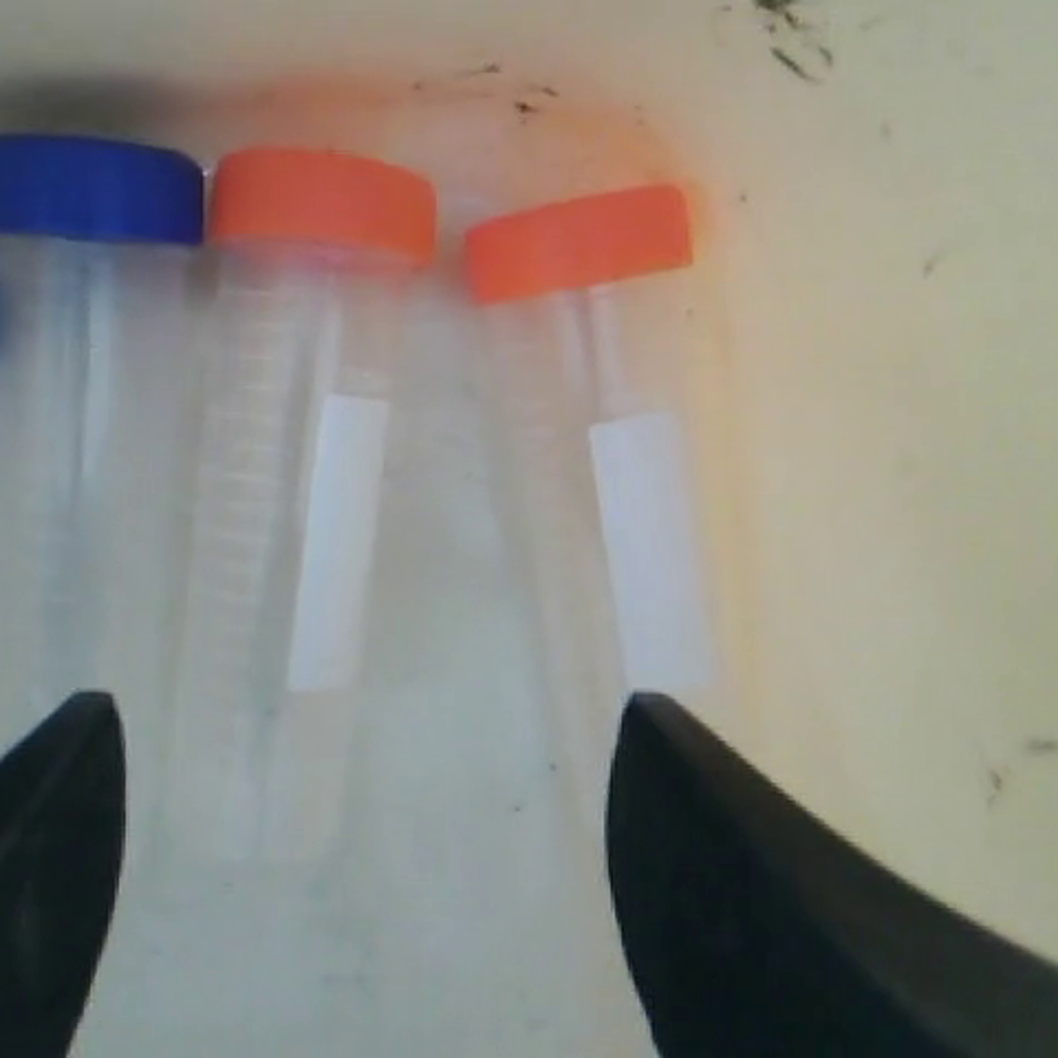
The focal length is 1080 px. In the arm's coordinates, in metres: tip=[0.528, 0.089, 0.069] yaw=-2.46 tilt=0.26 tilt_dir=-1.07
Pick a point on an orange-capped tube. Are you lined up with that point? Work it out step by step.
Orange-capped tube: at (322, 236)
Spot straight below the gripper: (352, 625)
Error right in the image: about -0.007 m
Error up in the image: about 0.063 m
Image right, in the arm's axes = (cos(yaw), sin(yaw)) = (cos(-2.46), sin(-2.46)) = (-0.777, -0.630)
Image up, in the arm's axes = (-sin(yaw), cos(yaw)) = (0.630, -0.777)
Move = error right * image right + error up * image up = -0.007 * (-0.777, -0.630) + 0.063 * (0.630, -0.777) = (0.045, -0.045) m
New position = tip + move = (0.528, 0.089) + (0.045, -0.045) = (0.573, 0.044) m
Distance to move = sqrt(0.045^2 + (-0.045)^2) = 0.064 m
Lined up (within 0.02 m)? 0.064 >= 0.02, so no
